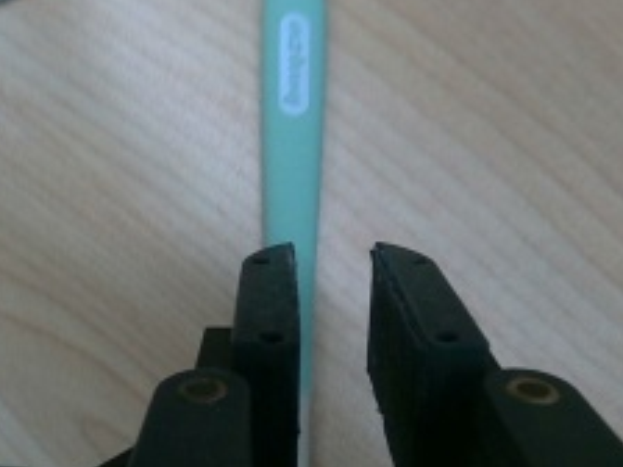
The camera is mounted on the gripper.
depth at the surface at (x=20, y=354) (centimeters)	13.6
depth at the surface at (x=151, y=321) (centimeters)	14.0
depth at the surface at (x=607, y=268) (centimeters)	15.4
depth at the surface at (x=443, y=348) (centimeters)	7.6
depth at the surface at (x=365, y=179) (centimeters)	14.9
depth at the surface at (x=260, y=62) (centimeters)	14.8
